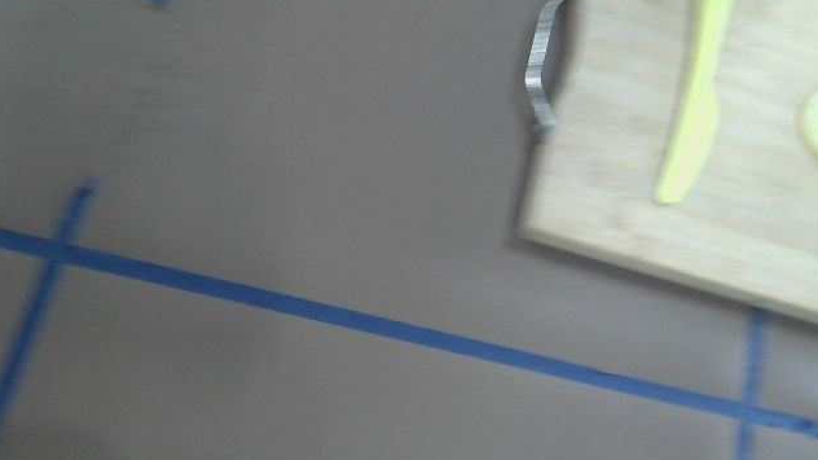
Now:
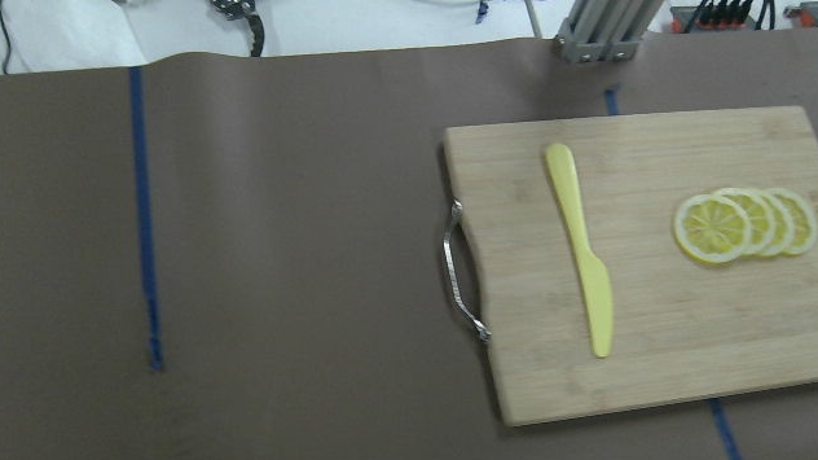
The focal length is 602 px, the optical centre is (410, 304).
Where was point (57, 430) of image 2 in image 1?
[5, 24]
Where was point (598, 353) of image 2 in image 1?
[663, 197]
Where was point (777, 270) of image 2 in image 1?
out of view
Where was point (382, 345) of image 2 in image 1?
[418, 93]
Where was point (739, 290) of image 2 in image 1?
out of view
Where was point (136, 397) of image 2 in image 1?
[111, 27]
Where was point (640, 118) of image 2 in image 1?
out of view
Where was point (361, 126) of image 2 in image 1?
out of view
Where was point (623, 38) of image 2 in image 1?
out of view
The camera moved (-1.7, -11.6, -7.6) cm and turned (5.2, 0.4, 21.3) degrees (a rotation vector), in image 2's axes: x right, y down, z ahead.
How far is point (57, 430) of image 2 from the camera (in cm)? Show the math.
In image 1: (5, 24)
Lens distortion: small
Without the rotation = (5, 24) rotated by (-5.2, -0.4, -21.3) degrees = (-53, 246)
Disparity in y = 246 − 430 = -184 px
Pixels from centre = 246 − 304 = -58 px
Depth = (focal length × move down − pixels from centre × move ahead) ÷ disparity = (602 × (-11.6) − (-58) × (-7.6)) ÷ (-184) = (-6983.2 − 440.8) ÷ (-184) = -7424 ÷ (-184) = 40.3 cm
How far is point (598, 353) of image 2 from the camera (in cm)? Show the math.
In image 1: (663, 197)
Lens distortion: small
Without the rotation = (663, 197) rotated by (-5.2, -0.4, -21.3) degrees = (609, 170)
Disparity in y = 170 − 353 = -183 px
Pixels from centre = 170 − 304 = -134 px
Depth = (focal length × move down − pixels from centre × move ahead) ÷ disparity = (602 × (-11.6) − (-134) × (-7.6)) ÷ (-183) = (-6983.2 − 1018.4) ÷ (-183) = -8001.6 ÷ (-183) = 43.7 cm
